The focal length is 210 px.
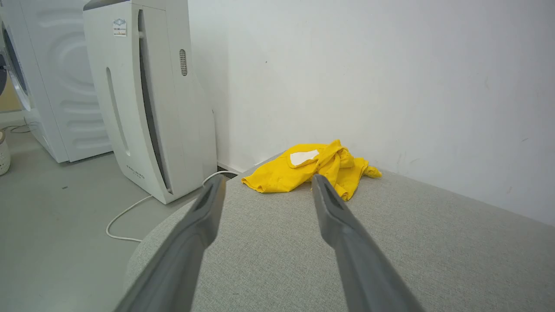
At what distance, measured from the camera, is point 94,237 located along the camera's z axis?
0.745m

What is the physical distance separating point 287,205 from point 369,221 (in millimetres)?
131

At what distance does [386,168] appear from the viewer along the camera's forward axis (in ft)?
2.212

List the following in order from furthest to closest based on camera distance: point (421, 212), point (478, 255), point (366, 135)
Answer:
point (366, 135) > point (421, 212) > point (478, 255)

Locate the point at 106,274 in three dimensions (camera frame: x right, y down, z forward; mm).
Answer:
(-509, 374, 619)

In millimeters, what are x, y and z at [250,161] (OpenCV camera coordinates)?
(-122, 52, 1046)

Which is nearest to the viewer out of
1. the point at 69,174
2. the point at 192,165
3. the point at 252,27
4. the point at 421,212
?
the point at 421,212

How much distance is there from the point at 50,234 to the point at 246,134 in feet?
2.728

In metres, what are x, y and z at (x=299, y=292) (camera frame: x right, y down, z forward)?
(0.027, 0.157, 0.233)

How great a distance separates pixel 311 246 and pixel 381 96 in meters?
0.507

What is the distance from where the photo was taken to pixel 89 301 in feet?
1.784

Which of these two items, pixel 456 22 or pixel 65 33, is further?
pixel 65 33

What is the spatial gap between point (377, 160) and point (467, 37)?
381 mm

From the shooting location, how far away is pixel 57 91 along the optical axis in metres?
1.007

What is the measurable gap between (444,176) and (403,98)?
0.817 feet

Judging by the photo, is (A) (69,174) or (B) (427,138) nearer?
(B) (427,138)

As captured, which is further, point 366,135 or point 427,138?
point 366,135

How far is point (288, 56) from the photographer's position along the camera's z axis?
741 millimetres

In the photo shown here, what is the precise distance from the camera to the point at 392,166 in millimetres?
659

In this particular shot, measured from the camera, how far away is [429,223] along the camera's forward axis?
0.322 m

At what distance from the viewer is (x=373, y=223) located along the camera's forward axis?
1.044ft

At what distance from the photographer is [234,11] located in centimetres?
80.6

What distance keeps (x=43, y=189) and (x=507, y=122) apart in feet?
5.772
